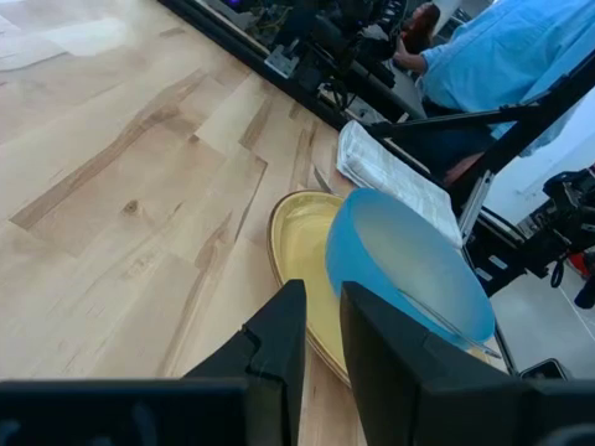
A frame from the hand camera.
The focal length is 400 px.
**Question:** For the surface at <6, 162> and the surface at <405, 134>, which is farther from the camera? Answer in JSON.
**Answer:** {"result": "surface at <405, 134>"}

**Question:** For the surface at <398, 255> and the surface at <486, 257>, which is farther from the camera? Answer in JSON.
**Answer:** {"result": "surface at <486, 257>"}

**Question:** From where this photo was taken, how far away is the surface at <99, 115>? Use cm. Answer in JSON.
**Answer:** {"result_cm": 36.4}

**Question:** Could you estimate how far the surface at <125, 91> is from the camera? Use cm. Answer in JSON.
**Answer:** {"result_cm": 41.7}

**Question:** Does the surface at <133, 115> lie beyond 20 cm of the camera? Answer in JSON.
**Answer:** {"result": true}

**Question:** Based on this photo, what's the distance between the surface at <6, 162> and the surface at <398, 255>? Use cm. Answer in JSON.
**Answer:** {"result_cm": 36.4}

